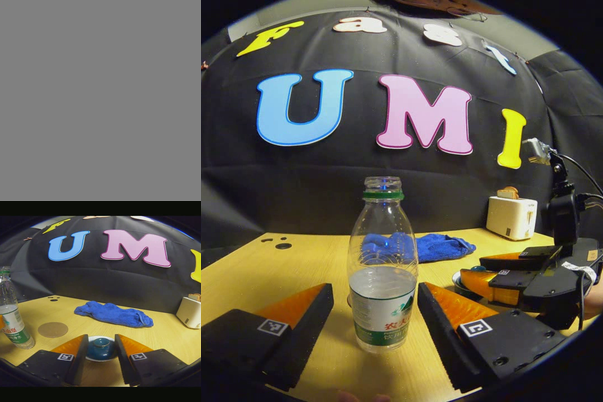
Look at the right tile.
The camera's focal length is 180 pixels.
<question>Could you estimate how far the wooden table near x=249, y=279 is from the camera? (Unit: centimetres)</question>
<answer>24.2</answer>
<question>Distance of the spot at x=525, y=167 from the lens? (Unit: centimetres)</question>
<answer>69.1</answer>
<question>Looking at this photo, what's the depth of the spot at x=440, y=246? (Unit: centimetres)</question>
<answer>46.4</answer>
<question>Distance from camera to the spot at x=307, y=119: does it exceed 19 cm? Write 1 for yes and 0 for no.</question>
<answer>1</answer>
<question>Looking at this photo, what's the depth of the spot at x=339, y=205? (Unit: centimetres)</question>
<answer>54.5</answer>
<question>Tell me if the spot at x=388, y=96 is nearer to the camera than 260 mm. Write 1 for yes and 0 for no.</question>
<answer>0</answer>
